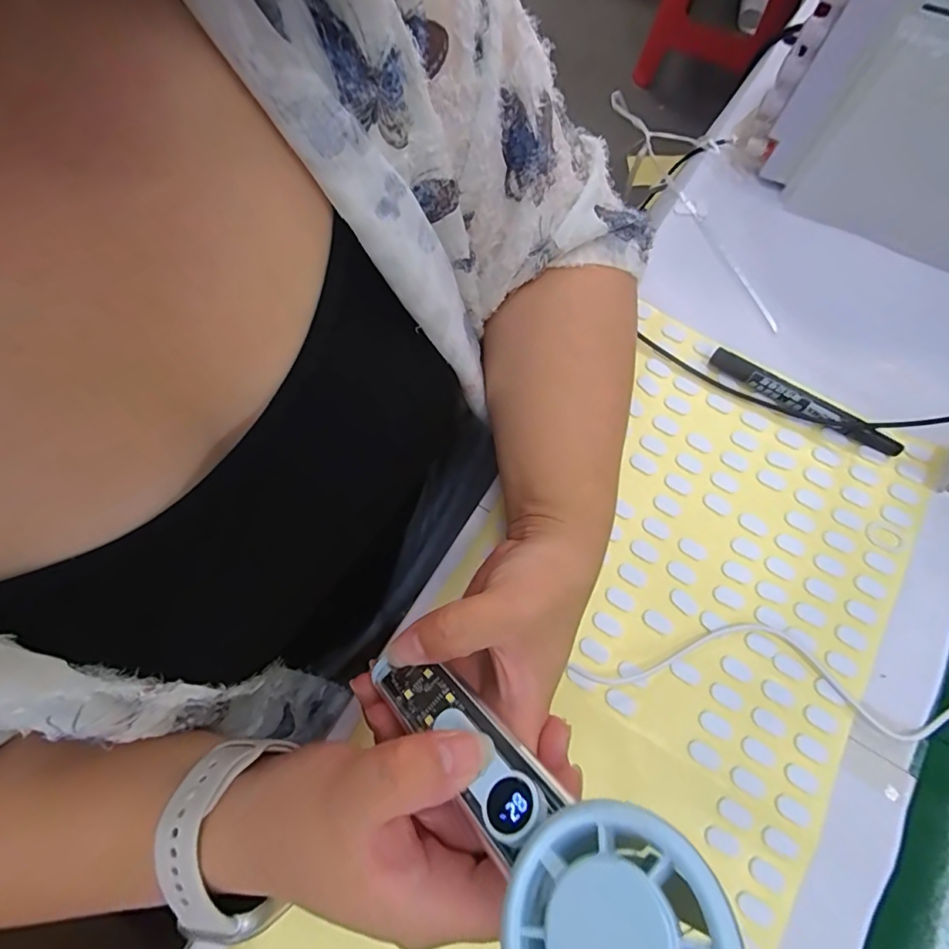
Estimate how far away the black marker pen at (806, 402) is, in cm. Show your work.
Edge pixels: (711, 356), (899, 454)
True span across the line of sight ≈ 14.3 cm
Apparent span = √((899 - 711)² + (454 - 356)²) = 212 px
Focal length ≈ 500 px
Distance from the camera = focal length × true span / apparent span = 500 × 14.3 / 212 = 33.7 cm
